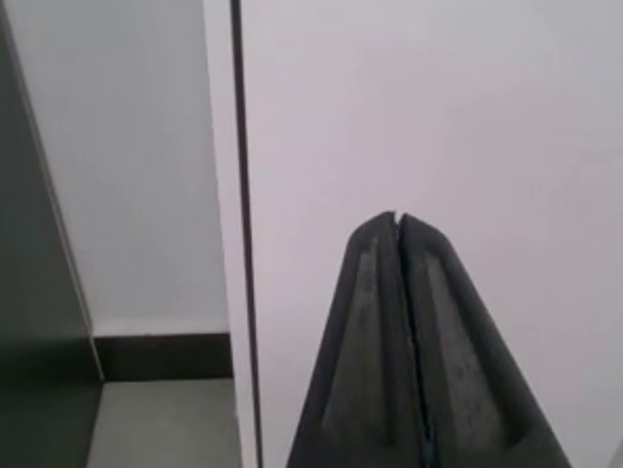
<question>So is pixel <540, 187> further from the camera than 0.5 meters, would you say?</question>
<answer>no</answer>
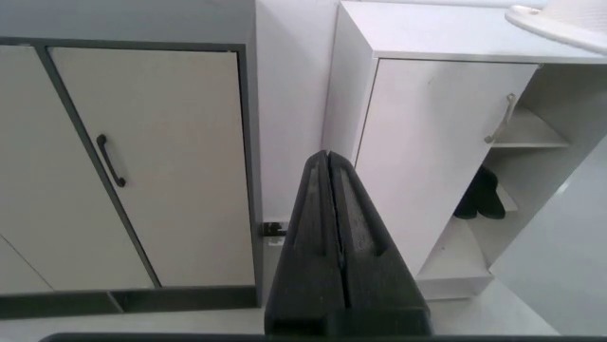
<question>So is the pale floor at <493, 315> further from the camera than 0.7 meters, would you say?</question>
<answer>yes</answer>
